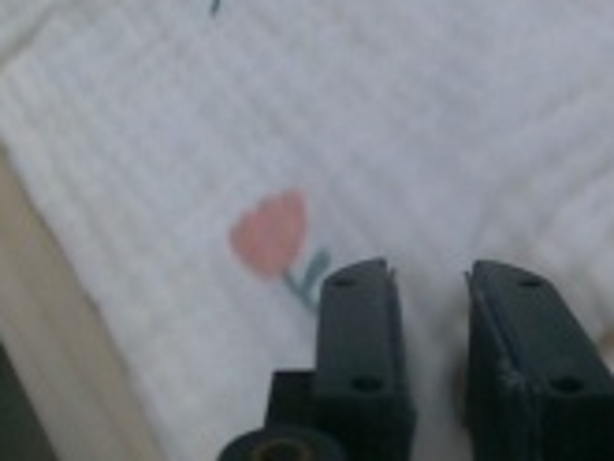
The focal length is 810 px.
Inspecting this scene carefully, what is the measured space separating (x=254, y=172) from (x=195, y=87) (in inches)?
1.45

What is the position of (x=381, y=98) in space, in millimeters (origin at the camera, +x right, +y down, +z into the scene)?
(13, -23, 142)

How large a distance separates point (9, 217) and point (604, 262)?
0.106m

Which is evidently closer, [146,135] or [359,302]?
[359,302]

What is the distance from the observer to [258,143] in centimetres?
14.2

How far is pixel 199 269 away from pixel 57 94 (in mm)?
69

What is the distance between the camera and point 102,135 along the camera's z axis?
0.545 ft

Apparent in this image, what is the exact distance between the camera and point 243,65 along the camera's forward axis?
16.5 cm

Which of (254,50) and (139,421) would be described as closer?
(139,421)

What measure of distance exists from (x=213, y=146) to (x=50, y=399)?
52 mm

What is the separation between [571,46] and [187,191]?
0.072m

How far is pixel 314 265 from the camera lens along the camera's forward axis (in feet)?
0.400

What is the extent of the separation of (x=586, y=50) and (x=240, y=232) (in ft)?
0.225

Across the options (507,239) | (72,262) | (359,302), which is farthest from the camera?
(72,262)

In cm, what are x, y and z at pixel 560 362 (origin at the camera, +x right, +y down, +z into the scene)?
(2.4, 1.3, 7.6)

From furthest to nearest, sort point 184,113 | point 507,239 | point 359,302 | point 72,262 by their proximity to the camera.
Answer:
1. point 184,113
2. point 72,262
3. point 507,239
4. point 359,302

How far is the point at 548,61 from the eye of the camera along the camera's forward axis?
0.141m

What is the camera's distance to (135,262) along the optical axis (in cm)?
13.1

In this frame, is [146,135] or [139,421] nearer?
[139,421]

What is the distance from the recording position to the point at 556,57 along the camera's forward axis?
141mm

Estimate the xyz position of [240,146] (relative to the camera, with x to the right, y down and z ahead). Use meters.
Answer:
(-0.011, -0.014, 0.144)

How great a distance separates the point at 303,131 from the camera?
14.1cm

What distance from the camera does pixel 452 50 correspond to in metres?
0.148
